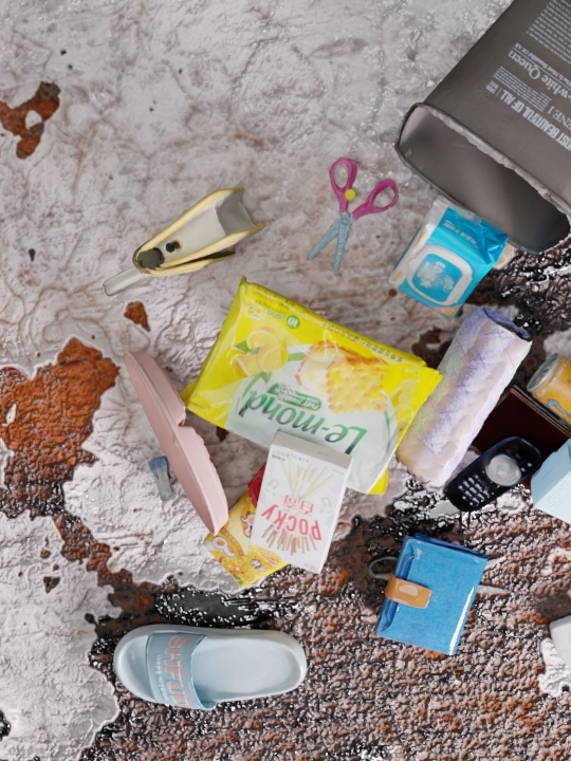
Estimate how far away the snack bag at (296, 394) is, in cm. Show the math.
Edges: (213, 344), (404, 434)
Actual size across the line of sight: about 22.4 cm
Size in pixels = sqrt((404 - 213)^2 + (434 - 344)^2) = 211 px
Focal length: about 970 px
Depth = focal length * actual size / size in pixels = 970 * 22.4 / 211 = 103.0 cm
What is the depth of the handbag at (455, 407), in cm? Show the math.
Edges: (507, 317), (412, 474)
Actual size across the line of sight: about 20.3 cm
Size in pixels = sqrt((507 - 412)^2 + (474 - 317)^2) = 184 px
Depth = focal length * actual size / size in pixels = 970 * 20.3 / 184 = 107.0 cm
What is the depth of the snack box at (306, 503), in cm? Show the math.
Edges: (314, 442), (283, 561)
Actual size across the line of sight: about 13.0 cm
Size in pixels = sqrt((314 - 283)^2 + (561 - 442)^2) = 123 px
Depth = focal length * actual size / size in pixels = 970 * 13.0 / 123 = 102.5 cm
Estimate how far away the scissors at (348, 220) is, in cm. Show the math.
Edges: (387, 179), (337, 273)
Actual size across the line of sight: about 12.3 cm
Size in pixels = sqrt((387 - 337)^2 + (273 - 179)^2) = 106 px
Depth = focal length * actual size / size in pixels = 970 * 12.3 / 106 = 112.6 cm
